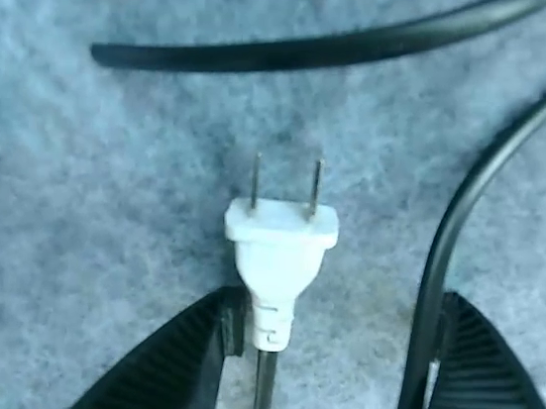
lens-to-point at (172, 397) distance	8.6 centimeters.
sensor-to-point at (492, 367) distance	9.0 centimeters.
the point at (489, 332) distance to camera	9.9 centimeters.
